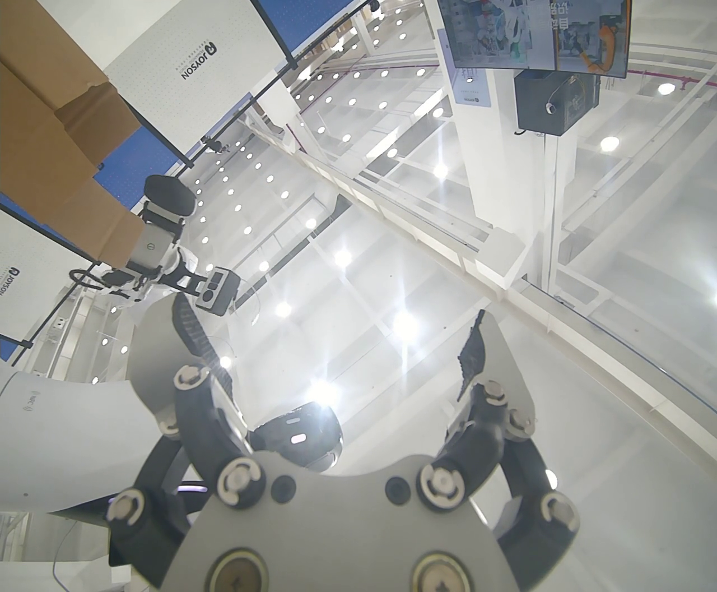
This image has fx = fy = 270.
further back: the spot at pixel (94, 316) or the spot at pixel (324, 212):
The spot at pixel (324, 212)
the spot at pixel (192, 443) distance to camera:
0.07 metres
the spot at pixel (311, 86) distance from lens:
8.13 metres
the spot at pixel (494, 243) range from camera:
4.40 metres
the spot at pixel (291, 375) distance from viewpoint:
5.91 metres
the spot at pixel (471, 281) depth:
5.23 metres
